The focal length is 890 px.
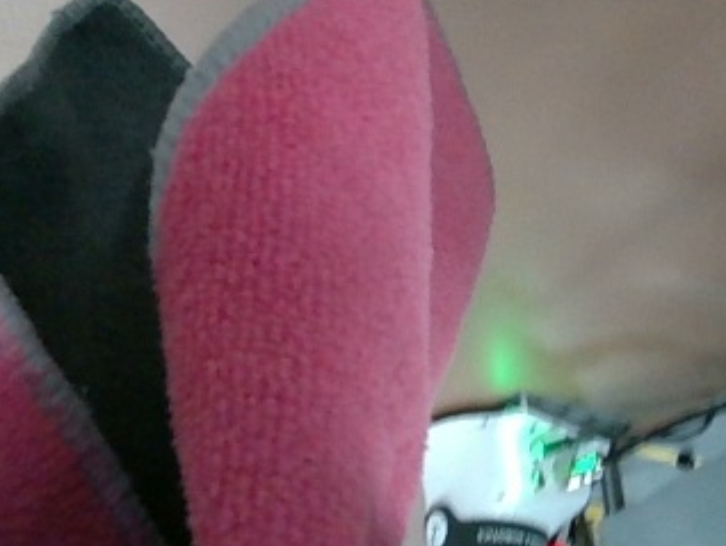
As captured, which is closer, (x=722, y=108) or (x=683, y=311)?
(x=722, y=108)

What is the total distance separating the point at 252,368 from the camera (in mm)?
104

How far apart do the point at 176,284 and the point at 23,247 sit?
0.141 ft

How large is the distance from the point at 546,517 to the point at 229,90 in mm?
856

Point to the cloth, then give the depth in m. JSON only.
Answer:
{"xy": [279, 430], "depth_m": 0.102}

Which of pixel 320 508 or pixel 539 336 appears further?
pixel 539 336

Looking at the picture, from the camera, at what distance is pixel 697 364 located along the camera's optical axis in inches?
33.10

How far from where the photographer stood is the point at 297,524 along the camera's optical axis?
0.323ft

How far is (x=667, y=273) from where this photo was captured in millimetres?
711

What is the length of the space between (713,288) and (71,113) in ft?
2.199

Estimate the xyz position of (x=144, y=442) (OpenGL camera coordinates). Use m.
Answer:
(-0.033, -0.025, -0.136)

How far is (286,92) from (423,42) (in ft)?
0.108

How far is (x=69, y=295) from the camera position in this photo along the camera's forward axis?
0.460 feet

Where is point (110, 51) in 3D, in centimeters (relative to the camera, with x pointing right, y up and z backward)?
(-4.9, 4.3, -17.2)

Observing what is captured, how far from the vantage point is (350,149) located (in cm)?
11.9

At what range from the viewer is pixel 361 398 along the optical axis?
4.27 inches

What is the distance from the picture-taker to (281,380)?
0.104 metres

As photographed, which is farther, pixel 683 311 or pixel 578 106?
pixel 683 311
